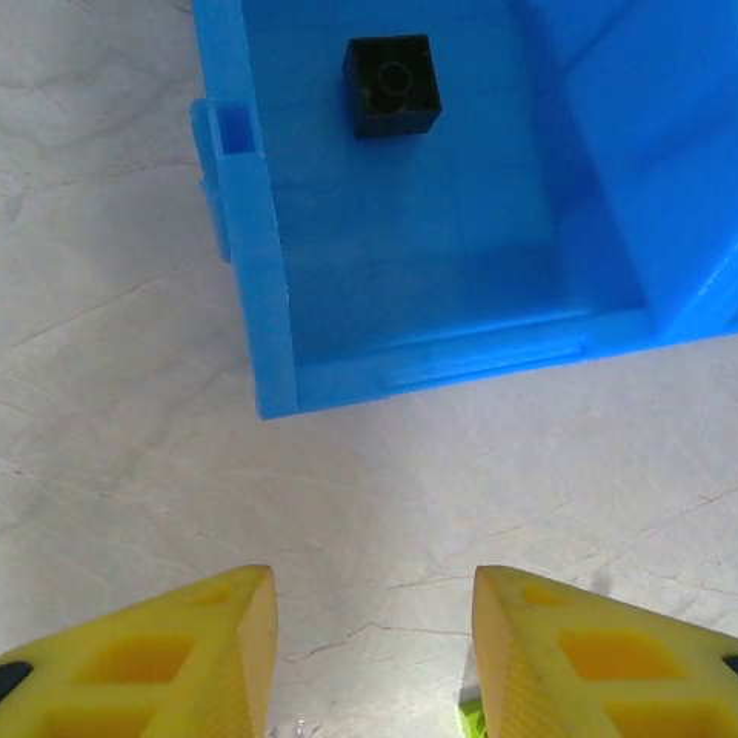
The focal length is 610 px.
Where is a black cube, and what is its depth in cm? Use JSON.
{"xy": [389, 76], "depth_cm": 23.5}
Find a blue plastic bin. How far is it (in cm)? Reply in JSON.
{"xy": [615, 180], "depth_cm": 22.3}
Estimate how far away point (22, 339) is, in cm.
22.4
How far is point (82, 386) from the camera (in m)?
0.227
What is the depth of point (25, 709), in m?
0.056
